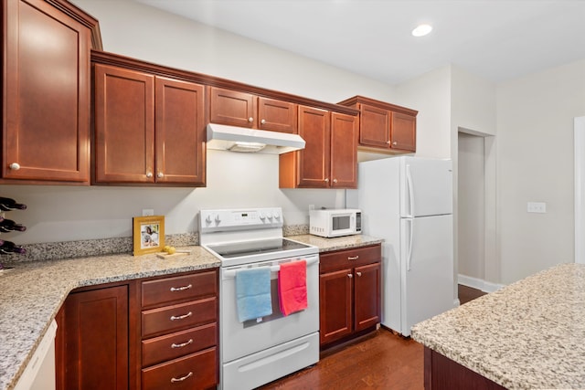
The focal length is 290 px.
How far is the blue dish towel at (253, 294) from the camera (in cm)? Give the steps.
Opposite edges: (254, 267), (256, 320)
Real size ≈ 35.4 cm
Apparent size = √((256 − 254)² + (320 − 267)²) = 53 px
Depth = focal length × real size / apparent size = 290 × 35.4 / 53 = 193.7 cm
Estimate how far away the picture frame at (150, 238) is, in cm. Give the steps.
Opposite edges: (148, 215), (148, 253)
Real size ≈ 28.5 cm
Apparent size = 253 − 215 = 38 px
Depth = focal length × real size / apparent size = 290 × 28.5 / 38 = 217.5 cm
